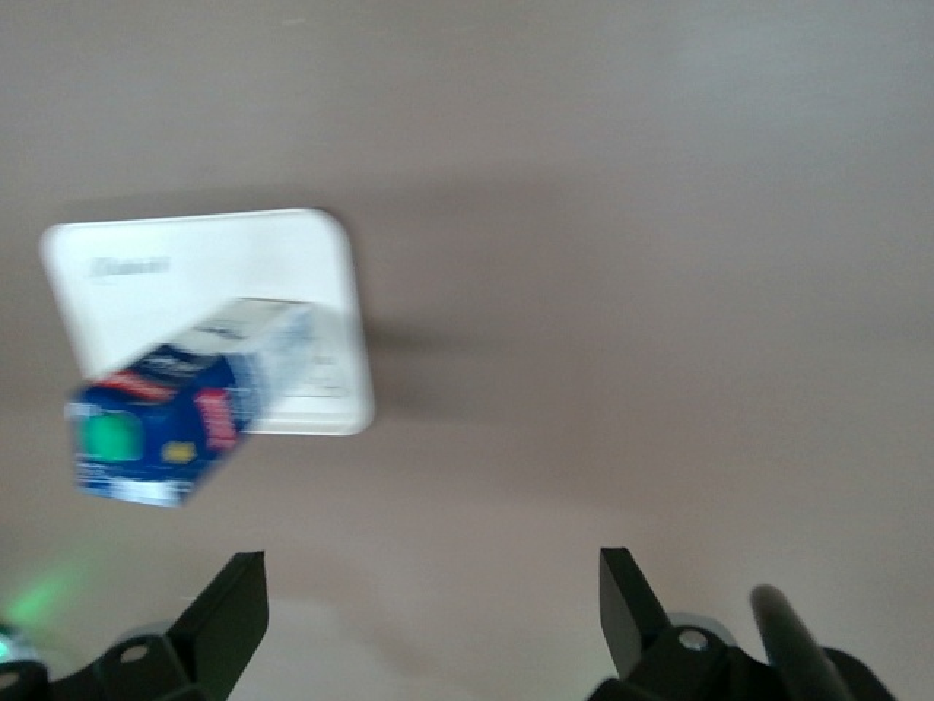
Operator: How far are you from the dark blue milk carton at (x=161, y=419)? Measure from the fingertips. (in cm) Round it.
Robot: About 25 centimetres.
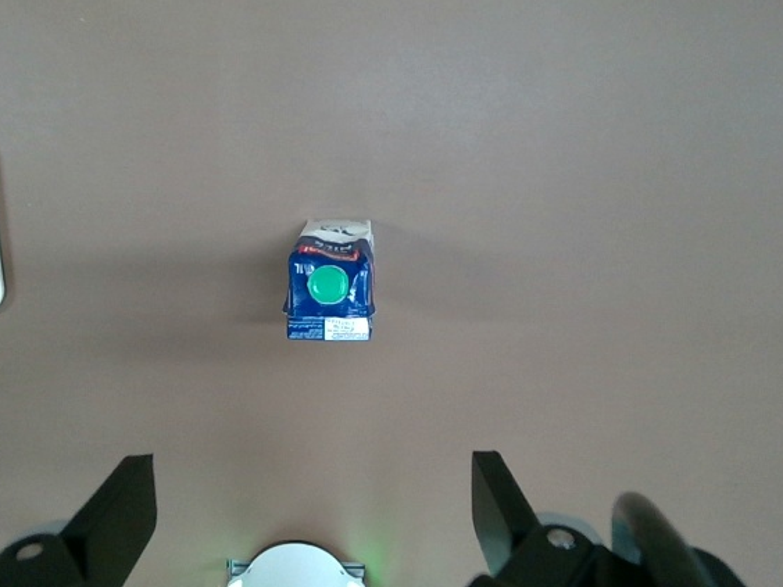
Operator: How far are you from the dark blue milk carton at (x=328, y=305)? Measure from the fingertips. (in cm) Round it.
Robot: About 27 centimetres.
